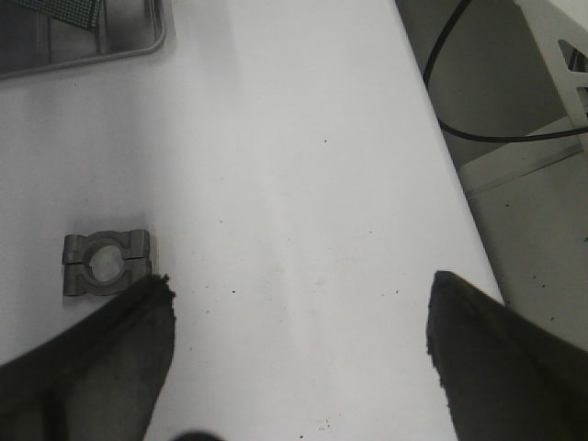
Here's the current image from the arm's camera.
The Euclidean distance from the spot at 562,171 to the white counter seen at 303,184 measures 43.7 cm.
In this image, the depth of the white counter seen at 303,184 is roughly 31.1 cm.
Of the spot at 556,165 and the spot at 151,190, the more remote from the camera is the spot at 556,165.
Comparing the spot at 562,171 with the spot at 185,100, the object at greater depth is the spot at 562,171.
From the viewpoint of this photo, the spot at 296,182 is 31.1 cm away.
